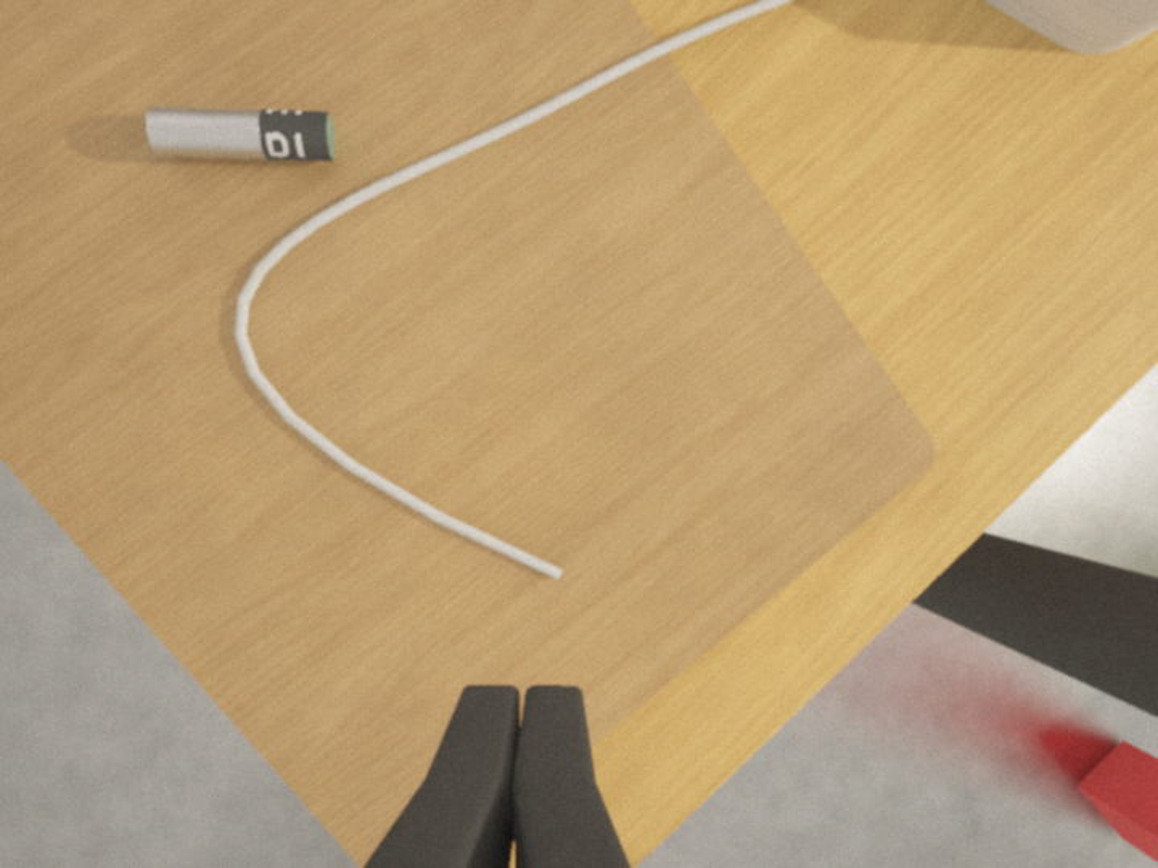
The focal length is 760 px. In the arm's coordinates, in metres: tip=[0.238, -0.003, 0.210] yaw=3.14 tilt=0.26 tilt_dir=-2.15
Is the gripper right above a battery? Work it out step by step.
Battery: pixel (240, 134)
Going straight down, the gripper lands at: (493, 529)
Error right in the picture: about -0.095 m
Error up in the picture: about 0.156 m
Picture right, in the arm's axes = (cos(yaw), sin(yaw)) = (cos(3.14), sin(3.14)) = (-1.000, 0.002)
Picture up, in the arm's axes = (-sin(yaw), cos(yaw)) = (-0.002, -1.000)
Move = error right * picture right + error up * picture up = -0.095 * (-1.000, 0.002) + 0.156 * (-0.002, -1.000) = (0.095, -0.156) m
Target = tip + move = (0.238, -0.003) + (0.095, -0.156) = (0.333, -0.159) m
Distance to move = sqrt(0.095^2 + (-0.156)^2) = 0.183 m
Lined up (within 0.02 m)? 0.183 >= 0.02, so no
